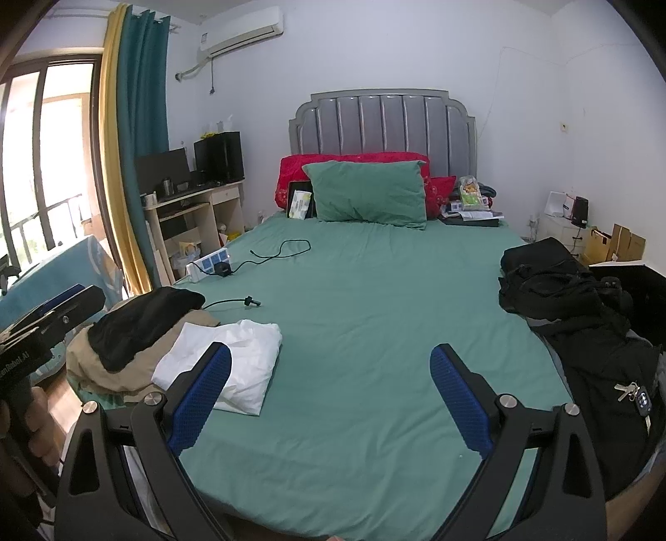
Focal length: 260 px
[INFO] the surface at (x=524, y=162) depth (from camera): 1.52 m
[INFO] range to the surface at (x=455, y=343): 0.49 m
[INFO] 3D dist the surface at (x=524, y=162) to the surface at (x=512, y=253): 1.57 m
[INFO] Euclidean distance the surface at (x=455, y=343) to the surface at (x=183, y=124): 2.60 m
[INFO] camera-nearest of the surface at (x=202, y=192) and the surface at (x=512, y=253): the surface at (x=512, y=253)
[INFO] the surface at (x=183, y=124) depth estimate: 1.78 m
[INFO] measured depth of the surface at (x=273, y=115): 1.79 m
